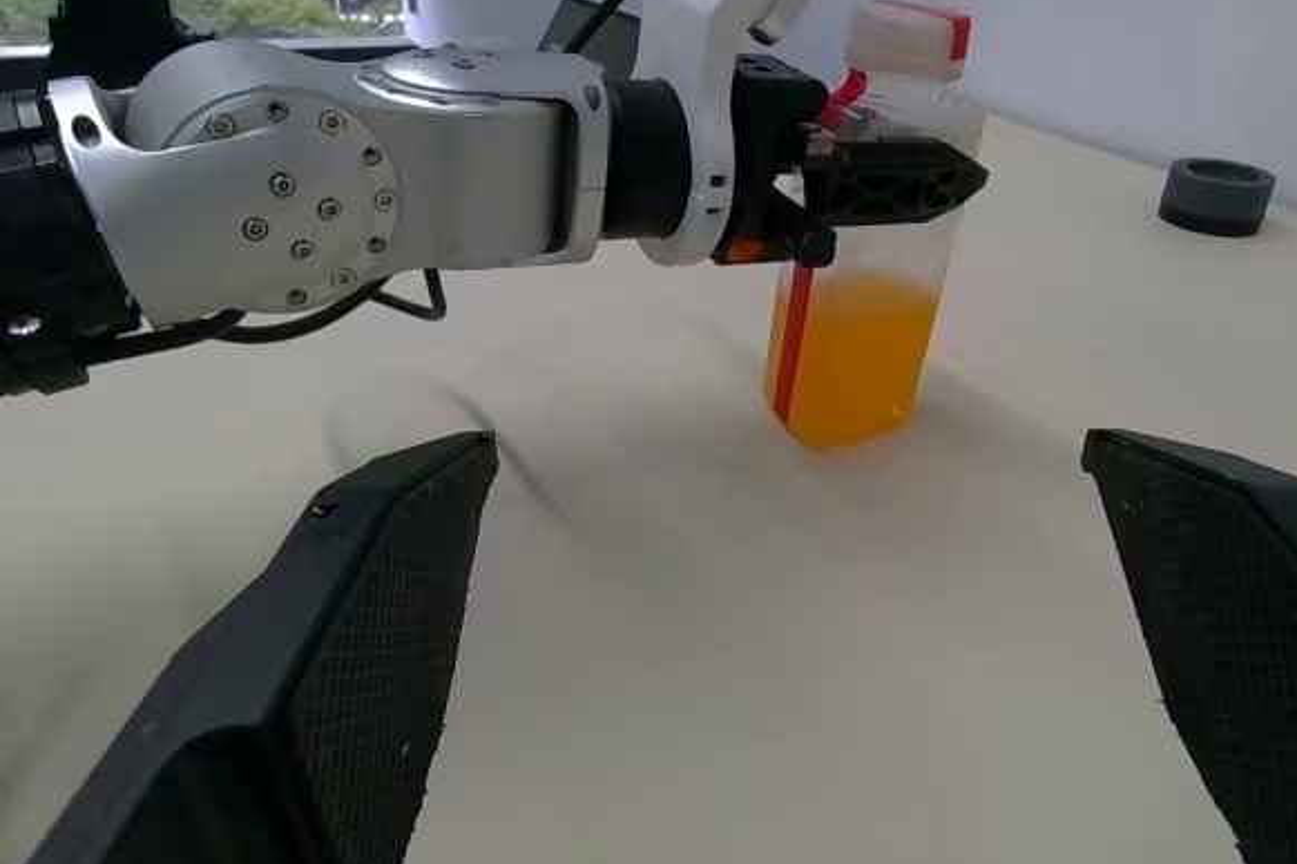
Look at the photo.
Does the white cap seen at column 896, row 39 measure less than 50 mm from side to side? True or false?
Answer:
True.
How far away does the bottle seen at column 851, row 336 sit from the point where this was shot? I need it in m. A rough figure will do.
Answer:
Roughly 0.32 m.
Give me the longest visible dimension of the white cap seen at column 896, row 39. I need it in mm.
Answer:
Roughly 36 mm.
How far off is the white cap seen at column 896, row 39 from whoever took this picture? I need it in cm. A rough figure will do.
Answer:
Roughly 26 cm.
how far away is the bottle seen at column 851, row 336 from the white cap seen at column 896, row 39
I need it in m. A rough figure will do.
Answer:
Roughly 0.10 m.
